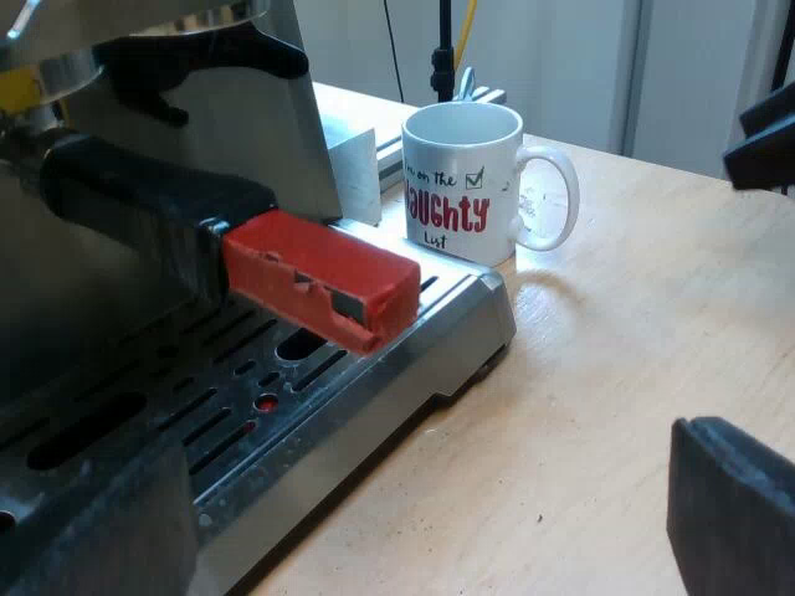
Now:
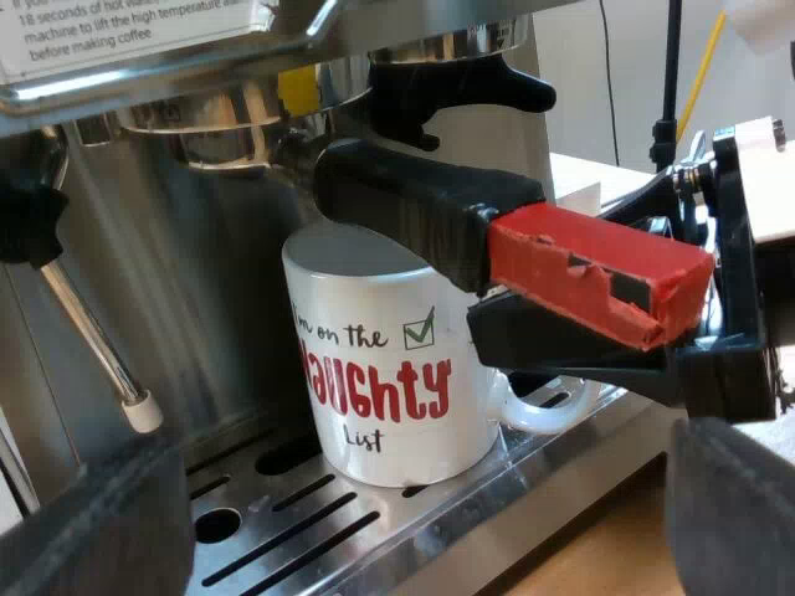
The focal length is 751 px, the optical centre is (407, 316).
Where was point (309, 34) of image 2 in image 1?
[11, 37]
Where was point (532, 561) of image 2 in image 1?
[321, 513]
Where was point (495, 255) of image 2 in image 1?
[230, 267]
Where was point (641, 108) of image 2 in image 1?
[422, 35]
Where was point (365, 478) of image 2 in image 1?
hidden
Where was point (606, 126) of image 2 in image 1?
[390, 53]
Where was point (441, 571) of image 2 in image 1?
[229, 543]
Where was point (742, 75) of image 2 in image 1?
[512, 2]
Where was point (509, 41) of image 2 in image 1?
[251, 12]
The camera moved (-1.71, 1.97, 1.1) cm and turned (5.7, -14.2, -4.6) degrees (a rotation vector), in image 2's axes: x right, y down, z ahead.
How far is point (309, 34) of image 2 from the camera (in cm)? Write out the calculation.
In image 1: (11, 37)
Lens distortion: small
Corrected for the turn = (11, 37) rotated by (-5.7, 14.2, 4.6) degrees = (251, 119)
Shift in y = 119 - 34 = 85 px
Pixels from centre = 119 - 316 = -197 px
Depth = (focal length × move down - pixels from centre × move ahead) / shift = (751 × 1.97 - (-197) × 1.1) / 85 = (1479.47 - (-216.7)) / 85 = 1696.17 / 85 = 20.0 cm
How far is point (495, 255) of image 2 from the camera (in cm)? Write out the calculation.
In image 1: (230, 267)
Lens distortion: small
Corrected for the turn = (230, 267) rotated by (-5.7, 14.2, 4.6) degrees = (421, 336)
Shift in y = 336 - 255 = 81 px
Pixels from centre = 336 - 316 = 20 px
Depth = (focal length × move down - pixels from centre × move ahead) / shift = (751 × 1.97 - 20 × 1.1) / 81 = (1479.47 - 22) / 81 = 1457.47 / 81 = 18.0 cm
